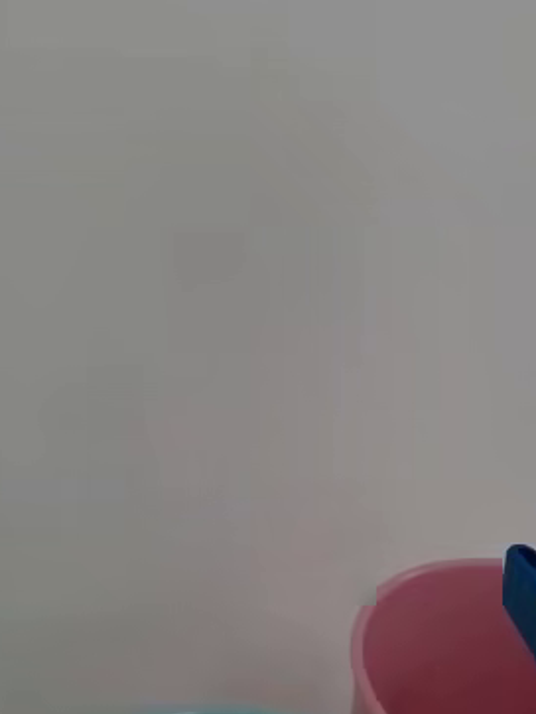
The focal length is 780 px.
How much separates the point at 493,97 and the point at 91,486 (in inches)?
11.79

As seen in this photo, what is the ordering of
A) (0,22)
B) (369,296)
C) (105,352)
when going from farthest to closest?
1. (369,296)
2. (105,352)
3. (0,22)

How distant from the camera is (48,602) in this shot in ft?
1.088

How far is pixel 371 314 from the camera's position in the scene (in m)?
0.414

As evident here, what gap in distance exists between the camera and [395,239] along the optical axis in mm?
411

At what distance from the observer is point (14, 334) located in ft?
0.951

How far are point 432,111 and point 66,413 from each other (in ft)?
0.796

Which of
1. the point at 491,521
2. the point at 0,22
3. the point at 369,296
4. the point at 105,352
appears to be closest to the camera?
the point at 0,22

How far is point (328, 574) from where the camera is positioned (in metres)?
0.456

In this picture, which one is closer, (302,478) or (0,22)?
(0,22)

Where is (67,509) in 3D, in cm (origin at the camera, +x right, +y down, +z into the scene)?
(-8.5, 6.5, 32.3)

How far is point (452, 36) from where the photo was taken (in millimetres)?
399

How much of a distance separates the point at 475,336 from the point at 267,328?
0.563 feet

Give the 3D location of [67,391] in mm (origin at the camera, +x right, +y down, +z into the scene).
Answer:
(-81, 14, 310)

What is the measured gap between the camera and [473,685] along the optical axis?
379 millimetres

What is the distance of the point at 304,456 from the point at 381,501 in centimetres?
8.4

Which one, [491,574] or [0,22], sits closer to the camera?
[0,22]

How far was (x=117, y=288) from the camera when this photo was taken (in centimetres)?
31.3

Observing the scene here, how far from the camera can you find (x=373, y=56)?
0.368 metres

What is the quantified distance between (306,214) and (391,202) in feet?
0.191

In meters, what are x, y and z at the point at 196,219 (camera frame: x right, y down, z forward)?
(-0.031, -0.058, 0.329)

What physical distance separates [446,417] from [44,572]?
268 millimetres

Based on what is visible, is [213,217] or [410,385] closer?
[213,217]
